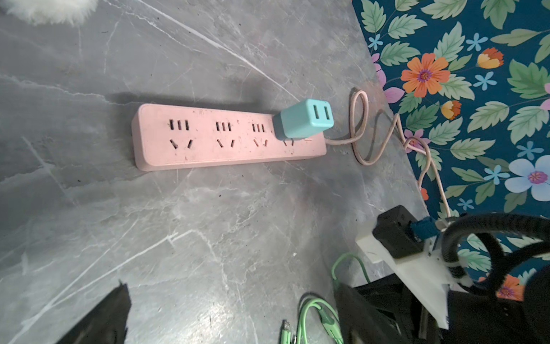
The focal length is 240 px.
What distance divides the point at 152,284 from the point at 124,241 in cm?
3.7

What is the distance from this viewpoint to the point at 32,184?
12.7 cm

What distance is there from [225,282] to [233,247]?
0.094 feet

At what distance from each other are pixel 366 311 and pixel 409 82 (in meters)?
0.65

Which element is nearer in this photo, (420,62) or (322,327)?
(322,327)

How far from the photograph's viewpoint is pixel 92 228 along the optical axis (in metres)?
0.15

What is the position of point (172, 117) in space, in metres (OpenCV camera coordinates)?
(-0.079, -0.039, 0.174)

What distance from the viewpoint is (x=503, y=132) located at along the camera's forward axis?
1.850 ft

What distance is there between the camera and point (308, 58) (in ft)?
1.28

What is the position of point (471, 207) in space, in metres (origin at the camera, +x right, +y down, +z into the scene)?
(0.447, 0.074, 0.641)

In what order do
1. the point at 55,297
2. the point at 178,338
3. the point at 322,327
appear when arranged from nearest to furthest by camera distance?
the point at 55,297, the point at 178,338, the point at 322,327

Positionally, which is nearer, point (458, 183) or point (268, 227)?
point (268, 227)

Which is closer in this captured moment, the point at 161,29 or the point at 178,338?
the point at 178,338

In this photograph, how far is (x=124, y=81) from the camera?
17.7 cm

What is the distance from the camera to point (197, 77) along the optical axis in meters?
0.23

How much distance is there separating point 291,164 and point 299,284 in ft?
0.43

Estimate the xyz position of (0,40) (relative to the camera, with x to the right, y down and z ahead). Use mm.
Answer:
(-174, -79, 125)

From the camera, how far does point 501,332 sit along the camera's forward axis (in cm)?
21.0

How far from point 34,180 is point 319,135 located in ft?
0.91

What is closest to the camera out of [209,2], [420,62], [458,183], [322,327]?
[209,2]

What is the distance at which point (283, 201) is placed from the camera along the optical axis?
0.944 ft

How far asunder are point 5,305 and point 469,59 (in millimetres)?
748

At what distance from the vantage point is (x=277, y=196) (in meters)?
0.28
